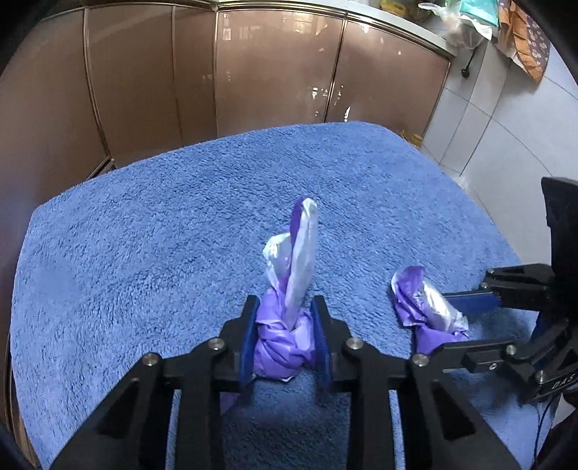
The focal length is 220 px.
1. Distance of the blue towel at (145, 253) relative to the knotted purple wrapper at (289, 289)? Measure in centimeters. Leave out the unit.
11.2
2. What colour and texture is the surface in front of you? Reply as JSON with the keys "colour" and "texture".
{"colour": "blue", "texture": "fabric-like"}
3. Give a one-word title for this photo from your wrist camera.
Grasping
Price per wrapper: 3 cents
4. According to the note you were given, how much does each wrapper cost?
Each wrapper costs 3 cents.
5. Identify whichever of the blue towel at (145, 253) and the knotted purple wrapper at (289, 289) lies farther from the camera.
blue towel
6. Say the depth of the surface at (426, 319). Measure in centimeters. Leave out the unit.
11.3
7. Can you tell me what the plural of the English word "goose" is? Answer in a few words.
The plural is "geese"
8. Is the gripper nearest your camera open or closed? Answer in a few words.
Closed on a purple object
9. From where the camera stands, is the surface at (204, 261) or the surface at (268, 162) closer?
surface at (204, 261)
